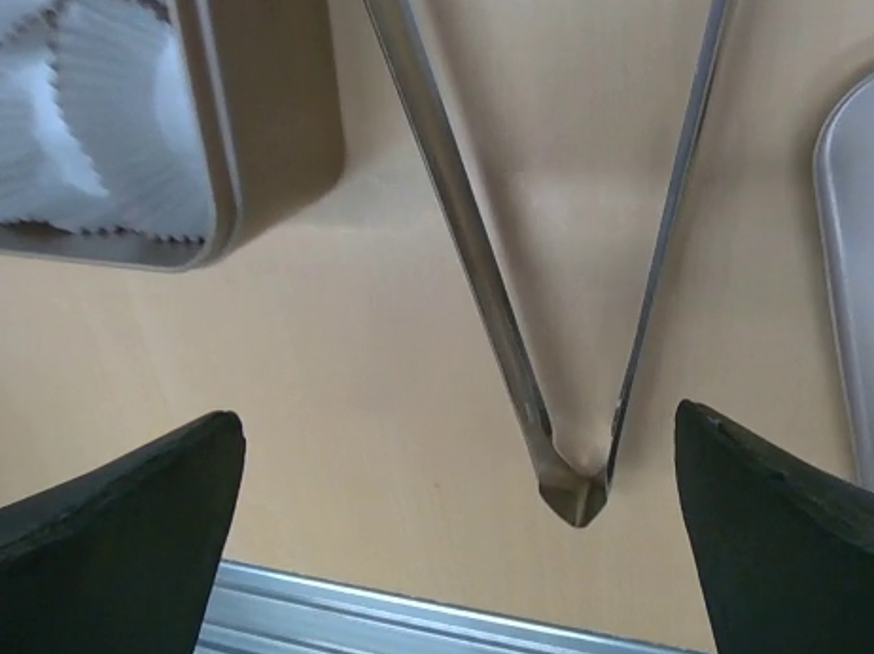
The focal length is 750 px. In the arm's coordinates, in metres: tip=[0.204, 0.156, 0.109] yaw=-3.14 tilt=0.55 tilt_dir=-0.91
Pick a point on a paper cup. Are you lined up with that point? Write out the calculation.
Paper cup: pixel (123, 82)
Where the gripper would land: (567, 274)
Gap right in the picture ~ -0.131 m
Gap up in the picture ~ 0.054 m
Picture right, in the arm's axes = (cos(yaw), sin(yaw)) = (cos(-3.14), sin(-3.14)) = (-1.000, -0.002)
Picture up, in the arm's axes = (-sin(yaw), cos(yaw)) = (0.002, -1.000)
Move = gap right * picture right + gap up * picture up = -0.131 * (-1.000, -0.002) + 0.054 * (0.002, -1.000) = (0.131, -0.054) m
Target = tip + move = (0.204, 0.156) + (0.131, -0.054) = (0.335, 0.102) m
Length of the move = sqrt(0.131**2 + (-0.054)**2) = 0.142 m
Lined up (within 0.02 m)? 0.142 >= 0.02, so no
